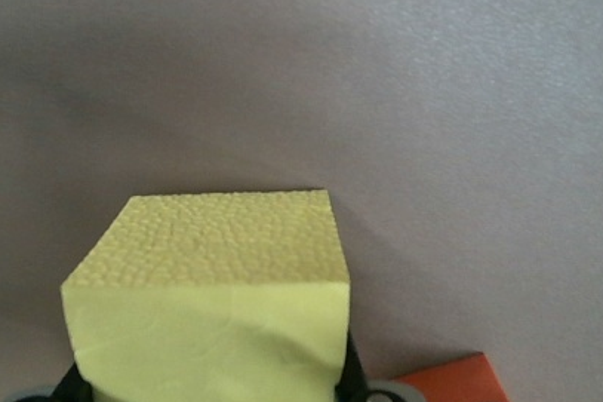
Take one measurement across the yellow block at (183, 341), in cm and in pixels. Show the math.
Physical span ≈ 5.8 cm
Edges: (71, 341), (344, 341)
Span in pixels = 344 − 71 = 273 px
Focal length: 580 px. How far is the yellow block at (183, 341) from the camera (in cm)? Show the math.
Depth = focal length × physical span / span in pixels = 580 × 5.8 / 273 = 12.3 cm
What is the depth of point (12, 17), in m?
0.17
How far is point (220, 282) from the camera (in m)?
0.12
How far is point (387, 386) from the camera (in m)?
0.12
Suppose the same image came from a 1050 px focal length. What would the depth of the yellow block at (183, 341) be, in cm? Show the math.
Depth = focal length × physical span / span in pixels = 1050 × 5.8 / 273 = 22.3 cm
